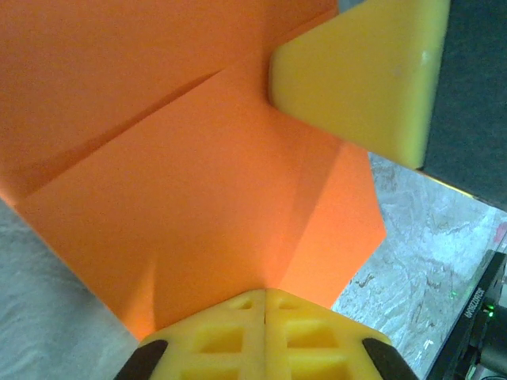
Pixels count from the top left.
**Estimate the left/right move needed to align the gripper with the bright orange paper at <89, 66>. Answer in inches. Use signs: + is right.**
-1.2

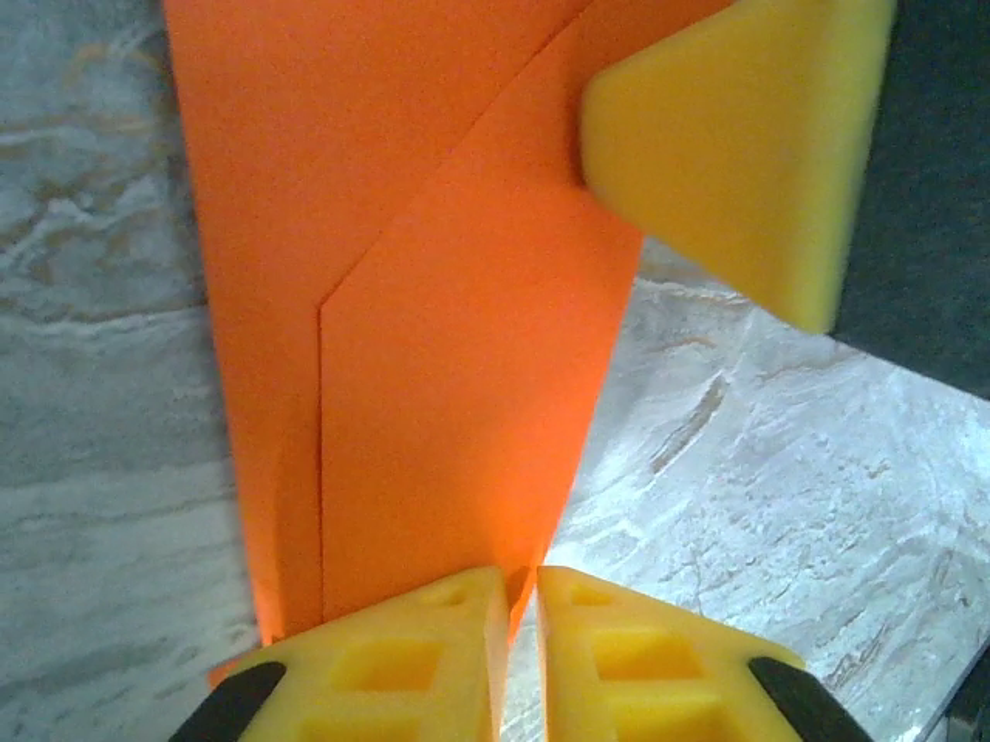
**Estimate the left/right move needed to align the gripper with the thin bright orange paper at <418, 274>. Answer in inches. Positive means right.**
-0.4

